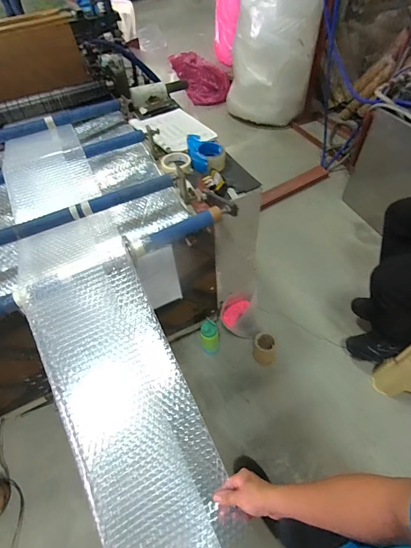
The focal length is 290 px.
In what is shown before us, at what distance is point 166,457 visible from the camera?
0.528 m

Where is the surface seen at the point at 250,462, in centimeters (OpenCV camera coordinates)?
(16.4, 68.9, 108.1)

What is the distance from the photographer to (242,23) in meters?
2.049

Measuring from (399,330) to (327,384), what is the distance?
0.395 metres

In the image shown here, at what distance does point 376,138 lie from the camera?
5.103ft

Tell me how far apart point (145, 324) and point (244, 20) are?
2370 mm

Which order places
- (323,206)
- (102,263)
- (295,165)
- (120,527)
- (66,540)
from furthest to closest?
1. (295,165)
2. (323,206)
3. (66,540)
4. (102,263)
5. (120,527)

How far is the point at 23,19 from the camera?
107.1 cm

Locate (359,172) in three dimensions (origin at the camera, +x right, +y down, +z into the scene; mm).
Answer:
(897, -593, 1721)

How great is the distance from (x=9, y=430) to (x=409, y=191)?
6.983ft

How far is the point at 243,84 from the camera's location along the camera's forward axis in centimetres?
226.1

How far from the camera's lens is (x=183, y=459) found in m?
0.533

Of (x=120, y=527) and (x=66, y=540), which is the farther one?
(x=66, y=540)

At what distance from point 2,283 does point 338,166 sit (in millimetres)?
2150

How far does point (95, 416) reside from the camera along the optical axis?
0.533 m

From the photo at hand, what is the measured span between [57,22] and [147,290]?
103.8cm

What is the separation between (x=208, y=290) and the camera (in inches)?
45.04

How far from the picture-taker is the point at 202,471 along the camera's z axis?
20.88 inches

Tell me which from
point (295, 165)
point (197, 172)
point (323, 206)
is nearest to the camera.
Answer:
point (197, 172)

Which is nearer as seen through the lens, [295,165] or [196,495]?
[196,495]

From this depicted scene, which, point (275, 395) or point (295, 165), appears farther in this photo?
point (295, 165)

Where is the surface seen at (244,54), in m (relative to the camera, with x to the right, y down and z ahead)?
(0.283, -1.612, 2.166)

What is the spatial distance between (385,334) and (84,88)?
142.9 cm
